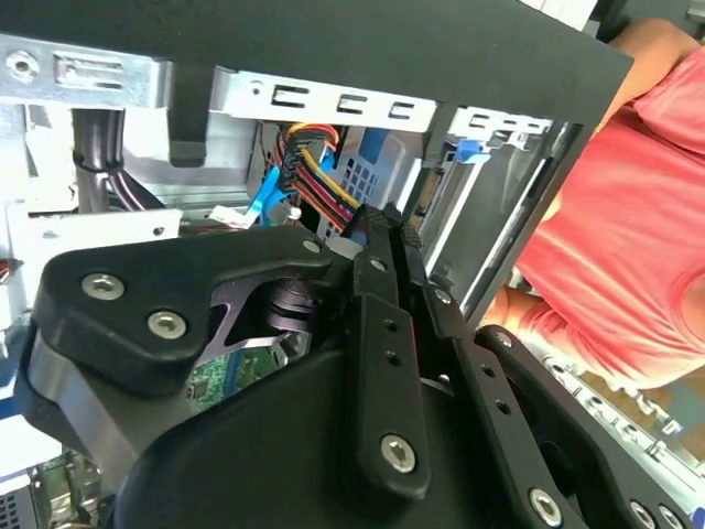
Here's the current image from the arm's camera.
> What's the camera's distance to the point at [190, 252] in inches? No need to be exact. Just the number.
3
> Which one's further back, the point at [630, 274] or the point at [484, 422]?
point at [630, 274]
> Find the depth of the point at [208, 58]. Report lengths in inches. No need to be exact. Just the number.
4
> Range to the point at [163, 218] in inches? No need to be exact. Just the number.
5
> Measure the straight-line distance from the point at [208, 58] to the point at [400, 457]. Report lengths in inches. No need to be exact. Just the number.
4
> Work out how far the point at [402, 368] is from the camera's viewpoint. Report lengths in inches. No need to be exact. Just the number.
3
